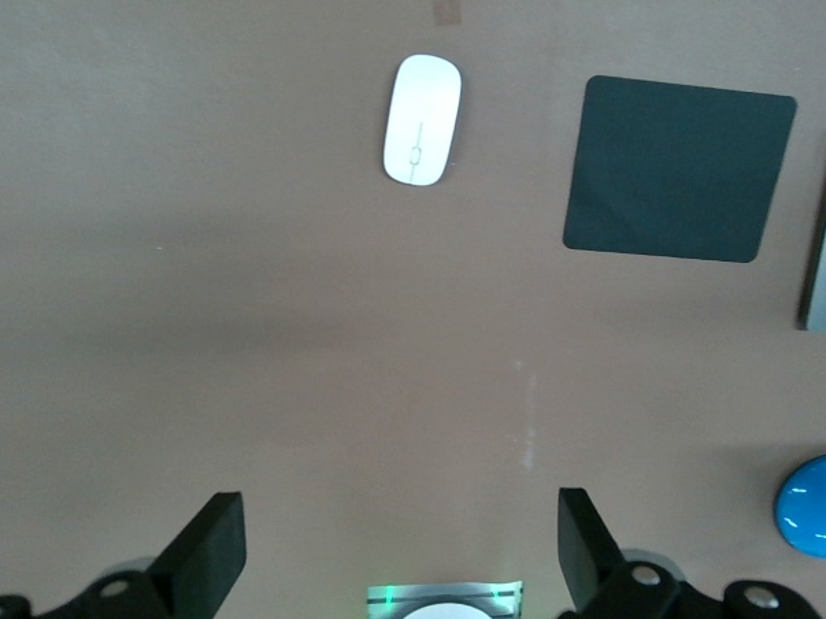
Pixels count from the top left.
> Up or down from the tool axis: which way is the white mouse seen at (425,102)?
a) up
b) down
a
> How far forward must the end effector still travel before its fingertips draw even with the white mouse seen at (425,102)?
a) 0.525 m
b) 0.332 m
b
